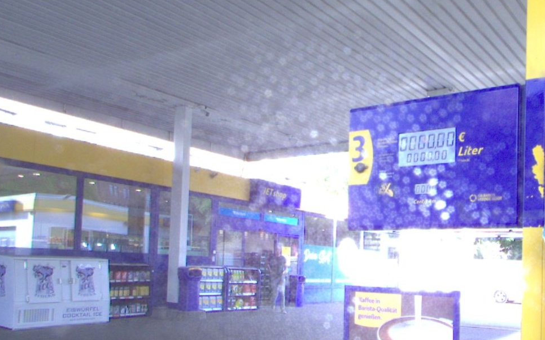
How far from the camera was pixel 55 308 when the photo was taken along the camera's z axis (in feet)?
33.5

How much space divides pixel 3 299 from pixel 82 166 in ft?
9.92

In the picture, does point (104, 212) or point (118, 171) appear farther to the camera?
point (104, 212)

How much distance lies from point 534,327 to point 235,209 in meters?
8.62

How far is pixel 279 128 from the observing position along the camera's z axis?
47.9 feet

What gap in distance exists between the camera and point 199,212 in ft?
64.3

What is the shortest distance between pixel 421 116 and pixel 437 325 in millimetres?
13314

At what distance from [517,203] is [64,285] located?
34.1ft

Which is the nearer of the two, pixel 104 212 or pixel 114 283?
pixel 114 283

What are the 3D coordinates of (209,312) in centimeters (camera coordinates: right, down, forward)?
(-154, 339, 1362)

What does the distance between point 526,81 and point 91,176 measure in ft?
38.6

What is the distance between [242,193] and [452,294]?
15997 mm

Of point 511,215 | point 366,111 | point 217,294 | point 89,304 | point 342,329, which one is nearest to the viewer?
point 511,215

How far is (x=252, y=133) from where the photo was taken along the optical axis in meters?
15.4

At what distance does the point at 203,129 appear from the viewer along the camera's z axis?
15.3m

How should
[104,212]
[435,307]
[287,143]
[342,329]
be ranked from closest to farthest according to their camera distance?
[342,329] < [287,143] < [104,212] < [435,307]

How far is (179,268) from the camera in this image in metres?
12.5

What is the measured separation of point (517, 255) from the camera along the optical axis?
111 cm

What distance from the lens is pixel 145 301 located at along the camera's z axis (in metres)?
12.3

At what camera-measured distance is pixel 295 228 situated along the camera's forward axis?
17283 millimetres

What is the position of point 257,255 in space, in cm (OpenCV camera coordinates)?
(-59, 331, 2220)

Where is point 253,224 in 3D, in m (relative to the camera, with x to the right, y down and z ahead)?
(-0.52, 1.49, 15.79)

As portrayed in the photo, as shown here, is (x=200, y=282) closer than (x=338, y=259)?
Yes
